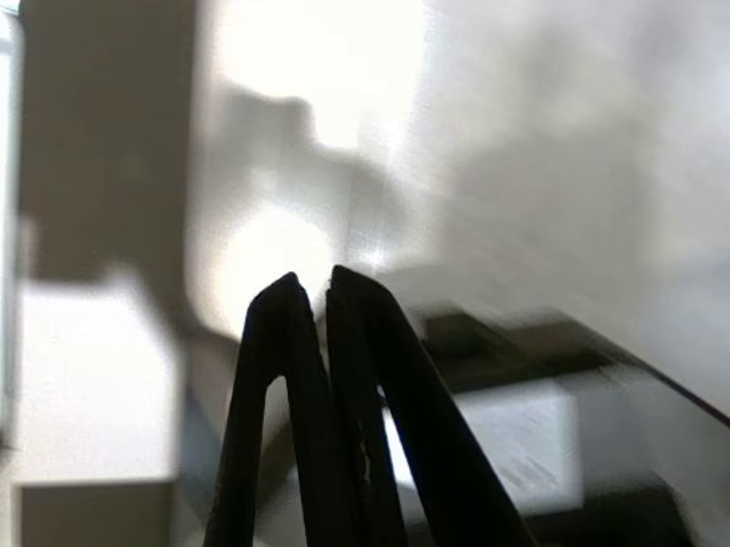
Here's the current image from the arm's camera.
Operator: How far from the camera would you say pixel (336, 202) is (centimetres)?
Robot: 89.0
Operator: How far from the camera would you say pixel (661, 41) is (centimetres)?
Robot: 87.3
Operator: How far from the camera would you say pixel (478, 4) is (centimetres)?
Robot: 86.0
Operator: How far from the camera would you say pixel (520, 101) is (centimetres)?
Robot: 87.7
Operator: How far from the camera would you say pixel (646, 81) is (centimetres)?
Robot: 87.8
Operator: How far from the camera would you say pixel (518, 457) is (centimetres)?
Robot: 66.6
